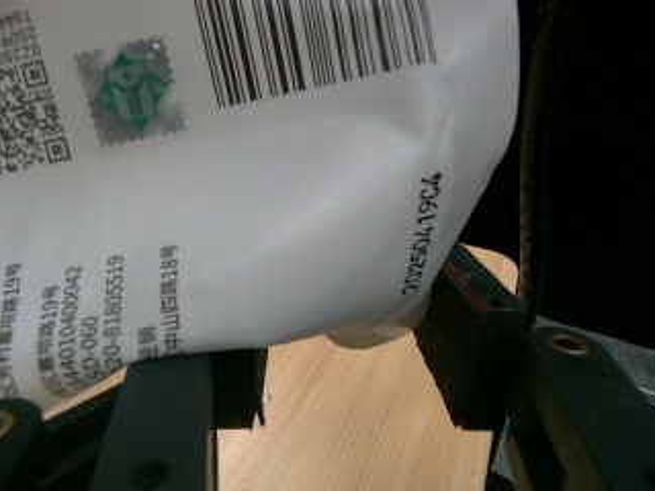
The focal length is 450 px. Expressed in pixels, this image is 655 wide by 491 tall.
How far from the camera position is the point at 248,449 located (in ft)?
0.682

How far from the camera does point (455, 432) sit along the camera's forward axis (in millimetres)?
224

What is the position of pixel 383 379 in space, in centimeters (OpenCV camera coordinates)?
(3.1, 7.5, 25.1)

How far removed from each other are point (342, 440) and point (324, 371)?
4.5 centimetres

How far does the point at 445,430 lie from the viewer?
0.737 ft

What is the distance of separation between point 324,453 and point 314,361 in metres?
0.060

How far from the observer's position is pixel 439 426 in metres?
0.227

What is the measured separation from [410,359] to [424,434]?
52 mm

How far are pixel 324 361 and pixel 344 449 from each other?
0.058 metres

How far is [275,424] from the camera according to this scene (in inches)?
8.69

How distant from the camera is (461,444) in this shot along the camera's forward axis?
218 mm

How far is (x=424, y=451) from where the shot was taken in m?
0.214

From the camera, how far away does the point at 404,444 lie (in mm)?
216

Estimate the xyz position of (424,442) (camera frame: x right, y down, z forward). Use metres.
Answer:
(0.047, 0.096, 0.218)

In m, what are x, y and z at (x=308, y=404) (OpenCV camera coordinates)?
(-0.010, 0.083, 0.233)

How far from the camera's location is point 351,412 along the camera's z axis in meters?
0.231
